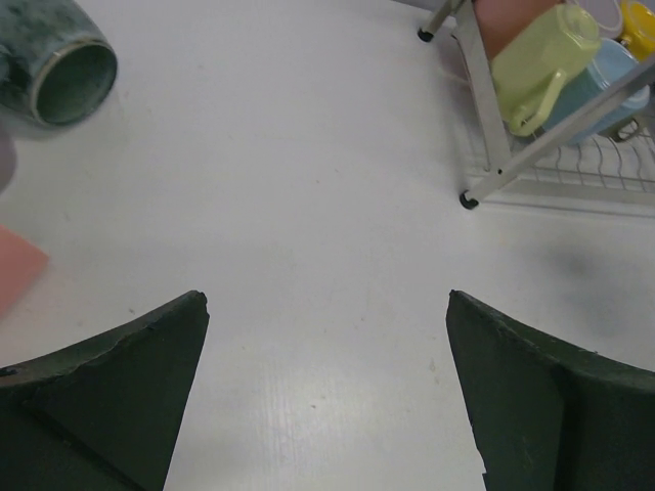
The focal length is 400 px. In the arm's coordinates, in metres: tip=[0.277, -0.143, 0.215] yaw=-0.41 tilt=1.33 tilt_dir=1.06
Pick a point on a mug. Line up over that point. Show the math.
Mug: at (80, 63)
Where the gripper would land: (235, 369)
Offset right in the image ~ -0.156 m
Offset up in the image ~ 0.219 m
Image right, in the arm's axes = (cos(yaw), sin(yaw)) = (cos(-0.41), sin(-0.41)) = (0.917, -0.399)
Image up, in the arm's axes = (-sin(yaw), cos(yaw)) = (0.399, 0.917)
Move = offset right * image right + offset up * image up = -0.156 * (0.917, -0.399) + 0.219 * (0.399, 0.917) = (-0.056, 0.263) m
New position = tip + move = (0.277, -0.143) + (-0.056, 0.263) = (0.221, 0.120) m
Length of the move = sqrt((-0.056)**2 + 0.263**2) = 0.269 m
Lined up already (within 0.02 m)? 0.269 >= 0.02, so no
